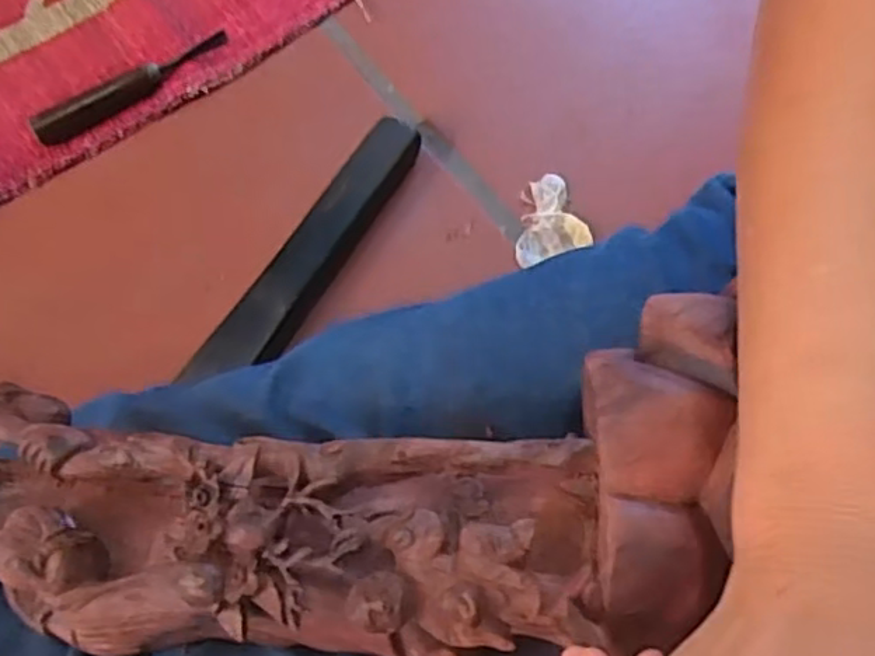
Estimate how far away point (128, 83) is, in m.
0.635
